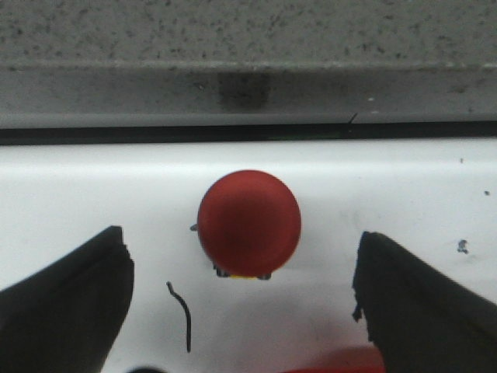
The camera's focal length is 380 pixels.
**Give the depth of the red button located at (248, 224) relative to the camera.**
13.7 centimetres

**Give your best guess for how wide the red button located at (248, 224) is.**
3.9 centimetres

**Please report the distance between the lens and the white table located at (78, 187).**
21.5 centimetres

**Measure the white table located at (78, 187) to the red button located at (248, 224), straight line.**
12.3 centimetres

